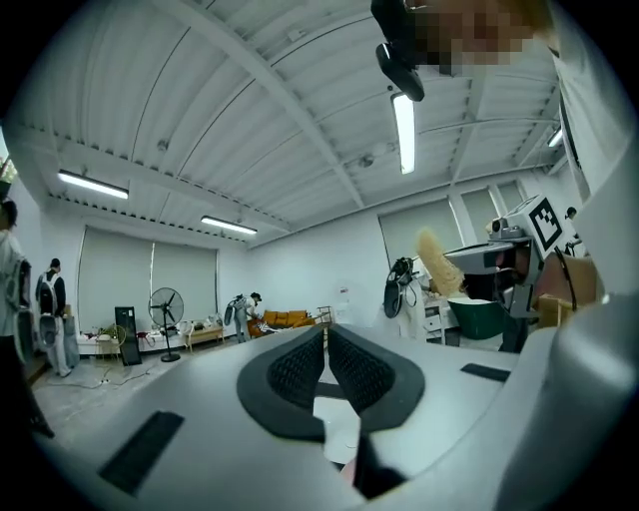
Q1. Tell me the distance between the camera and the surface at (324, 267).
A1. That's 11.2 feet.

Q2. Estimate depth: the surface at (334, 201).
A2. Estimated at 10.0 feet.

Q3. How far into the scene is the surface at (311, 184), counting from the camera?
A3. Roughly 7.9 feet from the viewpoint.

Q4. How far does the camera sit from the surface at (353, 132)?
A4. Somewhere near 4.9 feet.

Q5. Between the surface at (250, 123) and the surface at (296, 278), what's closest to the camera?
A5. The nearer one is the surface at (250, 123).

